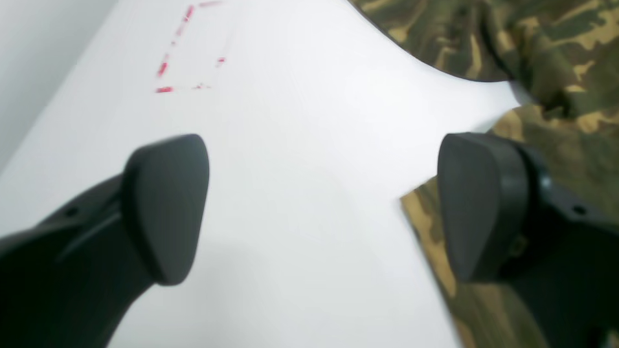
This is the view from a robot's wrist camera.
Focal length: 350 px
> is the spot at x=535, y=293 closer than 3 centimeters to the camera
nope
> What's the range from the camera to the spot at x=122, y=160?
35.4 centimeters
> What distance is the spot at x=471, y=15 from the camera at?
27.2 centimeters
> At what distance from the camera does the spot at x=359, y=221 appear?
23.0 centimeters
> Could you estimate how far the spot at x=299, y=154 is from the camera?
28.1 centimeters
